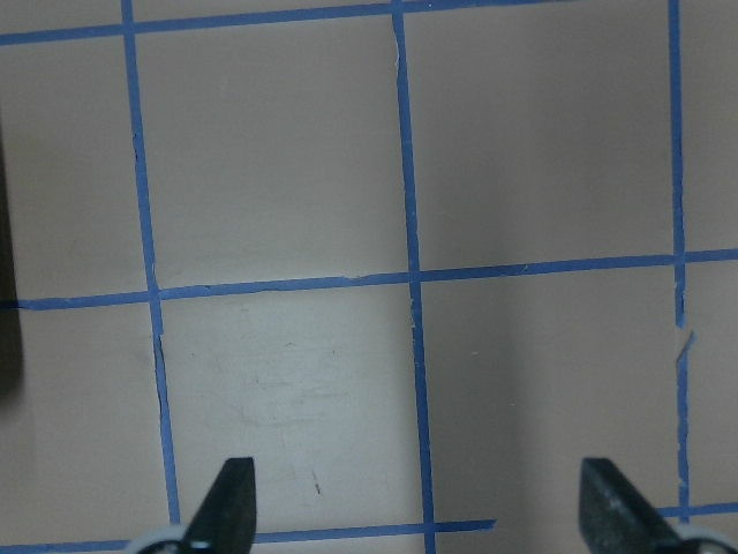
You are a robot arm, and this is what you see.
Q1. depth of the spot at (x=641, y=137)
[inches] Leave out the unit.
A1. 18.6

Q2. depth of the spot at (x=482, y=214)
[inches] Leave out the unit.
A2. 18.8

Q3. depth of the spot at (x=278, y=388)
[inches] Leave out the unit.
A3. 19.3

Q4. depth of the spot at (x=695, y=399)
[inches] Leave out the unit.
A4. 19.4

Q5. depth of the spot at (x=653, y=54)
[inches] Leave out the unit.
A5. 18.4

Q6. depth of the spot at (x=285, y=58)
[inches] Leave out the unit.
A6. 18.4

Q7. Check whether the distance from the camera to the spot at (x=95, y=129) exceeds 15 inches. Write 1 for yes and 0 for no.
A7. 1

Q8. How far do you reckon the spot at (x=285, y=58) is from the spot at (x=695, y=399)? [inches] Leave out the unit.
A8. 19.1

